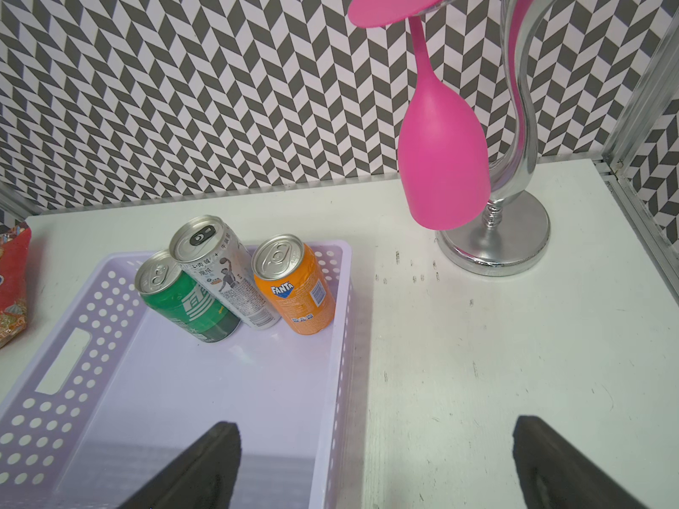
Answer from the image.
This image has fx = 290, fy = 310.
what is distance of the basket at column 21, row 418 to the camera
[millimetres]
314 mm
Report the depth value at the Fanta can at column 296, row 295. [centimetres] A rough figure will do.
29 cm
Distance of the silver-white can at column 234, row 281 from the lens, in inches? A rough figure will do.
12 in
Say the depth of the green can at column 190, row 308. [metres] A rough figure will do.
0.32 m
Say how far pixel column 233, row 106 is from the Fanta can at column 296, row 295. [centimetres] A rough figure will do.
33 cm
